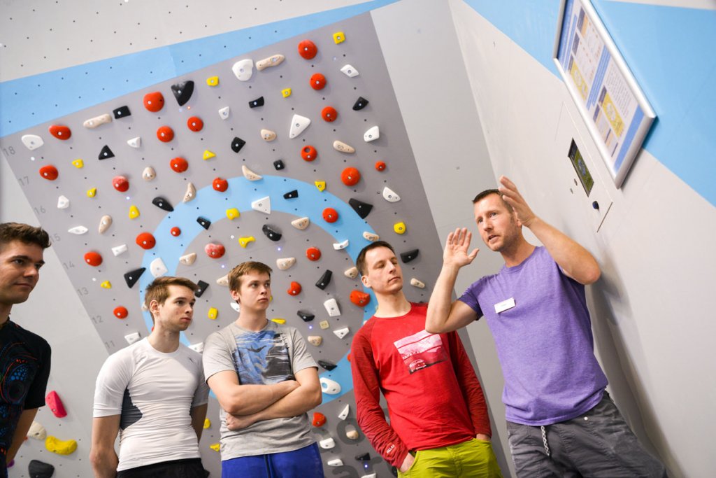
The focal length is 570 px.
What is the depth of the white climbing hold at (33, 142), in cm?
350.6
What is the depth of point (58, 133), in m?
3.467
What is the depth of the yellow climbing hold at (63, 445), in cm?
353.9
